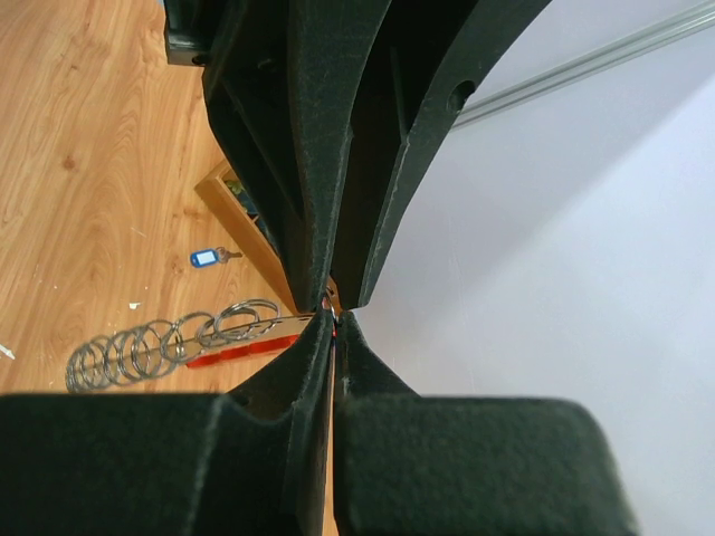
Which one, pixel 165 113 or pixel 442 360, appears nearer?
pixel 165 113

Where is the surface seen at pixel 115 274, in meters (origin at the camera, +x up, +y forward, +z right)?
(-0.010, 0.499, -0.275)

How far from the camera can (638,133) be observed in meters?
0.758

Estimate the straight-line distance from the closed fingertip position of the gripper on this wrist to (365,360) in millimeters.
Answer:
51

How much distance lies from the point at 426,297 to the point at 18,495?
0.855 meters

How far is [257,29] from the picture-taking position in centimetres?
10.4

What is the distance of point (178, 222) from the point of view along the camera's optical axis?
23.44 inches

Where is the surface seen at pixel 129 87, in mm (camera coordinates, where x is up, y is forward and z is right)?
(240, 582, -304)

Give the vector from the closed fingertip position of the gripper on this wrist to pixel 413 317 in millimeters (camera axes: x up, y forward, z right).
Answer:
(-85, 716, 125)

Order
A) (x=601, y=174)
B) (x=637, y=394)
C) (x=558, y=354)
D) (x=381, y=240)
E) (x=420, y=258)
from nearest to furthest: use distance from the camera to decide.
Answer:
1. (x=381, y=240)
2. (x=637, y=394)
3. (x=558, y=354)
4. (x=601, y=174)
5. (x=420, y=258)

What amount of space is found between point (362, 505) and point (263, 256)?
0.677 m

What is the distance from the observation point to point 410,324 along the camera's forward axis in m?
0.863

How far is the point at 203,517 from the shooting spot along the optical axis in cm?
3.1

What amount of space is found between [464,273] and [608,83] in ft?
1.495

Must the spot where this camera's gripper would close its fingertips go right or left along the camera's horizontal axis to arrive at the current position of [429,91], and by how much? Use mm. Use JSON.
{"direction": "right", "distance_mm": 25}

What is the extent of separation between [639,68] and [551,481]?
1.002 meters

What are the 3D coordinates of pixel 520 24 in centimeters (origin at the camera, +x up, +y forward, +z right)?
(5.7, 10.1, 3.9)

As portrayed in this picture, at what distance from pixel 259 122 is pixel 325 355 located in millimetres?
72

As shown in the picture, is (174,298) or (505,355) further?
(505,355)

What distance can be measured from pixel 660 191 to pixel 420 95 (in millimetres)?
774

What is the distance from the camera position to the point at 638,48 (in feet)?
2.600

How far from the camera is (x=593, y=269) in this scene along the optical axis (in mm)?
717

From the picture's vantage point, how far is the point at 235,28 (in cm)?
10.4

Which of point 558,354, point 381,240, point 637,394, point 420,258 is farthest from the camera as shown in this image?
point 420,258

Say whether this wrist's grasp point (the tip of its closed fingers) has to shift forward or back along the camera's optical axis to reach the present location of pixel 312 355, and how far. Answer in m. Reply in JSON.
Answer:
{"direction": "back", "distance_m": 0.048}

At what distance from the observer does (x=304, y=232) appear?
0.129m
